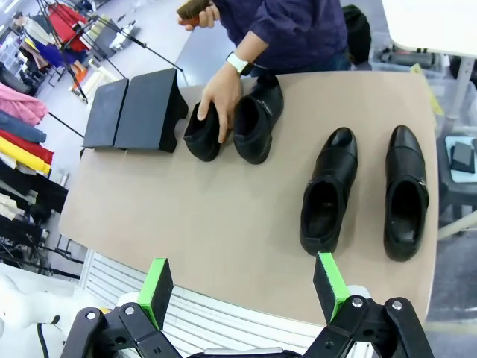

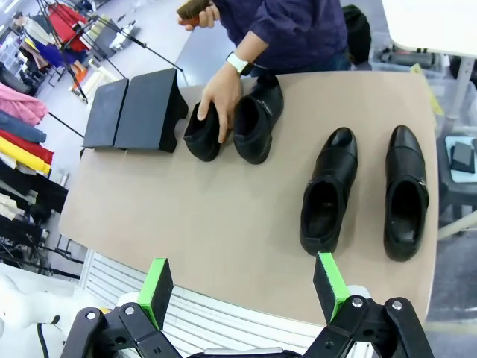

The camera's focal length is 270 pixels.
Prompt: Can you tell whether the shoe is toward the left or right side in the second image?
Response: Right.

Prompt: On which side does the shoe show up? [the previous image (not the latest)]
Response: Right.

